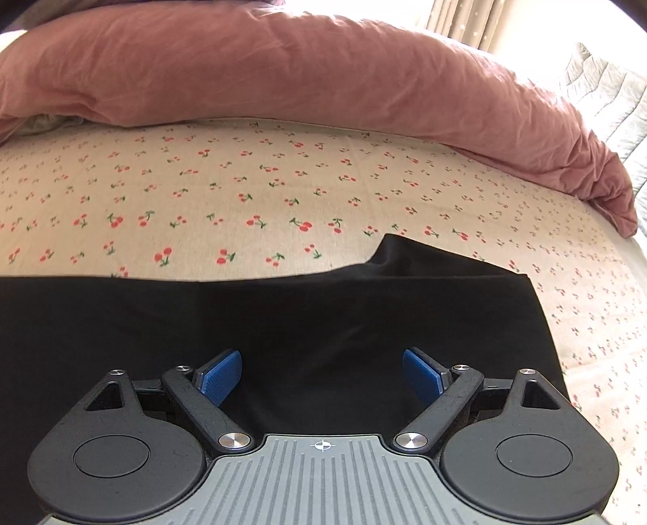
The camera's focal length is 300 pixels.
Less than 20cm from the camera: is that where pixel (245, 289) is? Write 1 for yes and 0 for no.
=> 1
how far away is pixel (333, 219) from the camera in this shot
=> 24.0cm.
what is distance of pixel (398, 197) to the camera
=> 28.2cm.
Is pixel (285, 97) set back farther from the camera than pixel (97, 273)? Write 1 for yes and 0 for no.
=> 1
Which object, pixel (280, 263) or pixel (279, 144), has more distance to the camera?
=> Pixel (279, 144).
Judging from the image, how far is pixel (279, 144) from pixel (398, 197)?
=> 14.4cm.
Please estimate how far pixel (333, 219) lies from pixel (280, 263).
=> 6.6cm.
